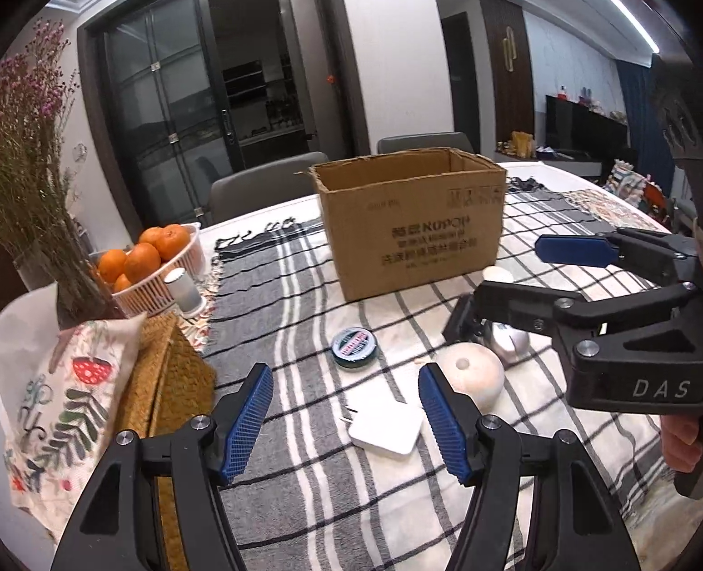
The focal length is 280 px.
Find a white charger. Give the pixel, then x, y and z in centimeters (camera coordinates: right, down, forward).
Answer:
(385, 426), at (2.8, 11.3, 20.3)

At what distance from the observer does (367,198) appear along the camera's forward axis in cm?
27.8

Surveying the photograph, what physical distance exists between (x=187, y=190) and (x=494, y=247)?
1.677 meters

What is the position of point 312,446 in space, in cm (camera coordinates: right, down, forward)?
(-3.4, 14.2, 21.5)

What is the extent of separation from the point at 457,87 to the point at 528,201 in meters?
2.835

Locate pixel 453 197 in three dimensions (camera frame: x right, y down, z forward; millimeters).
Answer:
(117, -101, 294)

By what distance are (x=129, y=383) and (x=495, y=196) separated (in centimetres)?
43.8

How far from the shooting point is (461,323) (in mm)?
270

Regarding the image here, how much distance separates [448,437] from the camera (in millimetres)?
74

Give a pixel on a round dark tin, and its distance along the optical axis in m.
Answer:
[354, 347], 0.281 m

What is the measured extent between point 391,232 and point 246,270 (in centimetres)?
28.4

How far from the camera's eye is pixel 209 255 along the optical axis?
55.9 centimetres

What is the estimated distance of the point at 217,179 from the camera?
144.0cm

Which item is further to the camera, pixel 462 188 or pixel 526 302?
pixel 462 188

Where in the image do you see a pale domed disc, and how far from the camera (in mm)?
(471, 374), 217 mm

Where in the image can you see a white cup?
(496, 275)

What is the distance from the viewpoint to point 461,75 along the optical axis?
228.4 cm

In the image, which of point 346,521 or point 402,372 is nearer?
point 346,521

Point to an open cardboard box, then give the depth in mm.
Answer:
[412,224], 307 mm

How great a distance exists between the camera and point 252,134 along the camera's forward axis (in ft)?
10.043

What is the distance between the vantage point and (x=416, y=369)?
0.881 ft

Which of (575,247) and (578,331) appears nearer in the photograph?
(578,331)
